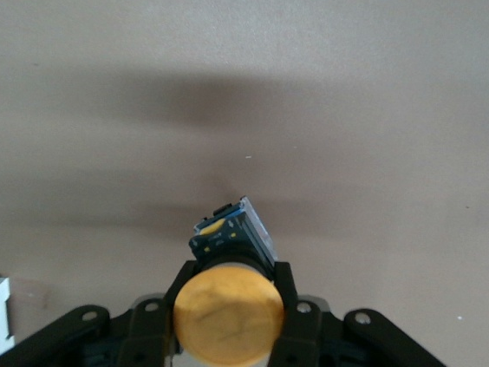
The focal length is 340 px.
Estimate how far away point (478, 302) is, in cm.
28.7
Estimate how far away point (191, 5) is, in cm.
20.5
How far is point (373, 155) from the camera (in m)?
0.24
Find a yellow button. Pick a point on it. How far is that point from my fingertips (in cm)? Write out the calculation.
Where the fingertips would meet: pixel (239, 282), depth ~ 16.4 cm
Yellow button: pixel (229, 310), depth ~ 11.5 cm
Ahead = object depth - fingertip depth = 11.5 - 16.4 = -4.9 cm
Right of the fingertips ~ 0.0 cm
Down from the fingertips ~ -0.8 cm
Total distance = sqrt(ahead**2 + right**2 + down**2) = sqrt((-4.9)**2 + 0.0**2 + (-0.8)**2) = 5.0 cm
